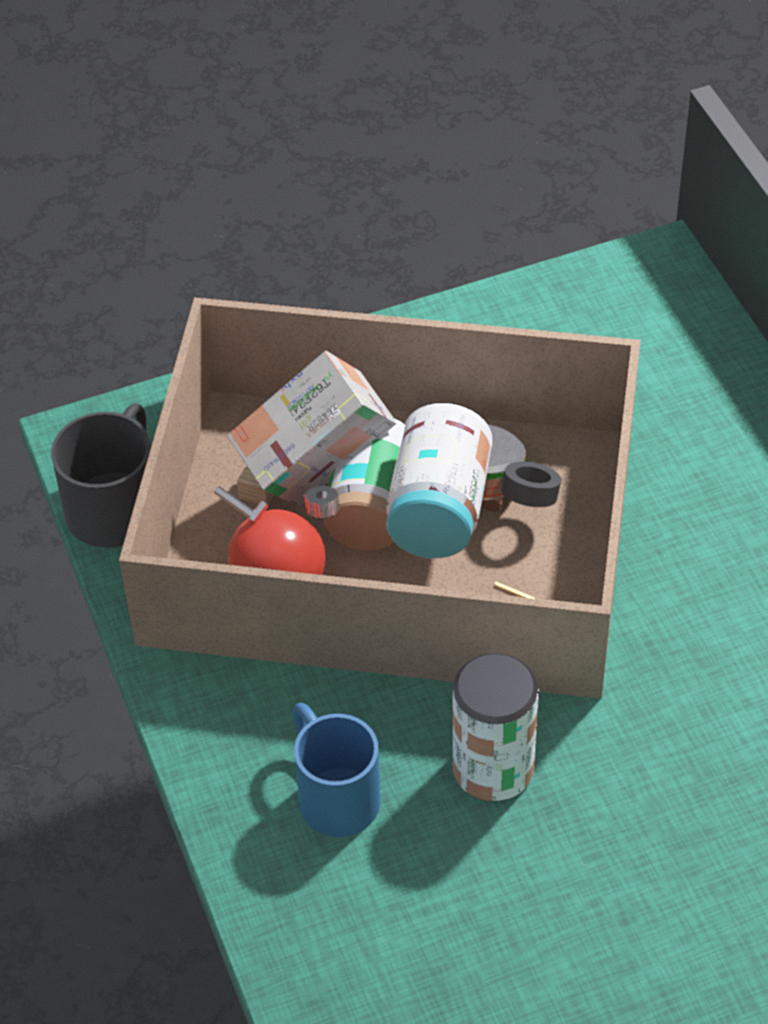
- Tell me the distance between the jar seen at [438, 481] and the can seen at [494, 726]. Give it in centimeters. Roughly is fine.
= 23
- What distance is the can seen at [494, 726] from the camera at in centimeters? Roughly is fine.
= 170
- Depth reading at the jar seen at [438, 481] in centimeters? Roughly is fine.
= 181
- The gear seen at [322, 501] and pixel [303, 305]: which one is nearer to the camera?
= gear seen at [322, 501]
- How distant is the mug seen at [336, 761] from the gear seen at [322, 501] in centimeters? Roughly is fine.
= 23
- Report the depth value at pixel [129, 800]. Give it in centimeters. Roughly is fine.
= 259
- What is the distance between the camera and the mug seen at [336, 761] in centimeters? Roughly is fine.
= 180
